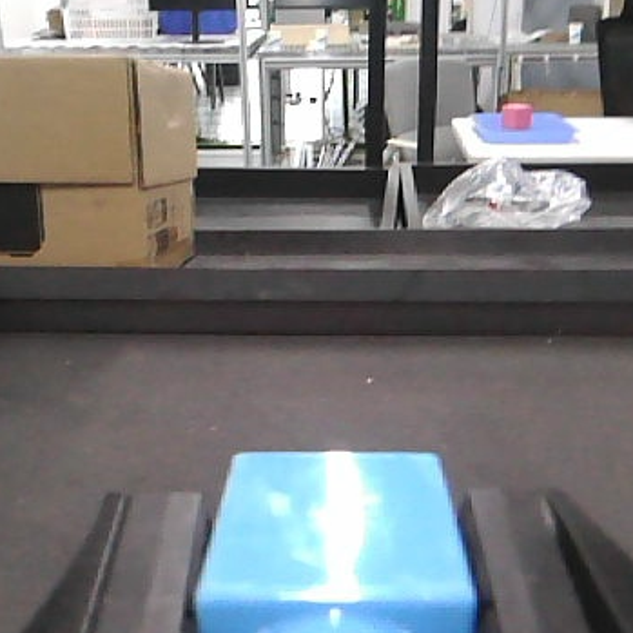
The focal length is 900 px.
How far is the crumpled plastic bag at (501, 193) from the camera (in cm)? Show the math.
True span: about 26.2 cm
Opposite edges: (442, 192), (589, 195)
Apparent span = sqrt((589 - 442)^2 + (195 - 192)^2) = 147 px
Depth = focal length * true span / apparent span = 900 * 26.2 / 147 = 160.4 cm
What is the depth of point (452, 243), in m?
1.170
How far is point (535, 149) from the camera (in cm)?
203.4
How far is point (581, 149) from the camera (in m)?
2.053
